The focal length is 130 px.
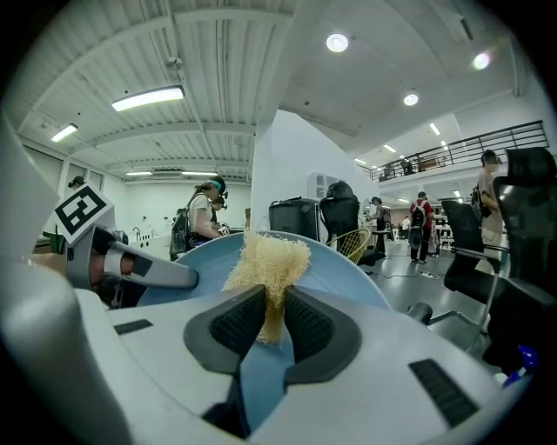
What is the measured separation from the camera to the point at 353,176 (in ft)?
10.135

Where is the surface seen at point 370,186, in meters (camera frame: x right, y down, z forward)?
(2.720, -1.003, 3.330)

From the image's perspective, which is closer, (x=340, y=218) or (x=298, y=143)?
(x=340, y=218)

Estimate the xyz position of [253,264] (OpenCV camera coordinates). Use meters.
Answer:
(-0.022, 0.041, 0.117)

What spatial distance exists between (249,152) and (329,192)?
2737 mm

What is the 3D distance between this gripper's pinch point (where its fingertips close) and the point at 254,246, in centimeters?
3.6

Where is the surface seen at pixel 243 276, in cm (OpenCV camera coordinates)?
(-3.4, 5.6, 12.1)

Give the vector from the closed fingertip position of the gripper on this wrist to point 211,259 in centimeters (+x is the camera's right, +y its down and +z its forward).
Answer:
(-7.7, -0.4, 4.4)

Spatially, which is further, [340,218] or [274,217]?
[274,217]

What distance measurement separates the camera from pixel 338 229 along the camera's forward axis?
1.194 metres

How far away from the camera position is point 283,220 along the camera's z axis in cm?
152.3

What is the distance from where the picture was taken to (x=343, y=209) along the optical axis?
3.591 feet

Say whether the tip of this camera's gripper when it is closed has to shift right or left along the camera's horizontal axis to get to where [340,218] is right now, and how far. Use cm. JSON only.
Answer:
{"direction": "right", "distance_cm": 59.6}

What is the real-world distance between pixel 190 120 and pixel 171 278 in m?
2.929

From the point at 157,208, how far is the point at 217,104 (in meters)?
4.324

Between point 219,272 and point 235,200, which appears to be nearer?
point 219,272

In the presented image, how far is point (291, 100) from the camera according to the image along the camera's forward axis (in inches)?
147.03

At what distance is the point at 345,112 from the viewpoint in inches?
155.39

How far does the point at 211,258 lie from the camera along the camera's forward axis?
5.94 inches

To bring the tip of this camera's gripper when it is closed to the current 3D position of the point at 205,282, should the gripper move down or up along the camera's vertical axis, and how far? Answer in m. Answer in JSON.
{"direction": "down", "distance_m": 0.023}

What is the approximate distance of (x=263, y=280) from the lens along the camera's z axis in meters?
0.105

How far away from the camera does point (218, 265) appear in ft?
0.498

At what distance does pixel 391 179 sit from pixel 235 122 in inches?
213.13

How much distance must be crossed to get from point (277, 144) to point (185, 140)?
7.184ft

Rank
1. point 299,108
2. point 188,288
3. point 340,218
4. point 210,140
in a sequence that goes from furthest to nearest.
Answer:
point 299,108 → point 210,140 → point 340,218 → point 188,288

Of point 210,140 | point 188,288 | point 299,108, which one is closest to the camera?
point 188,288

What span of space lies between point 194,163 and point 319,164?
348.7 cm
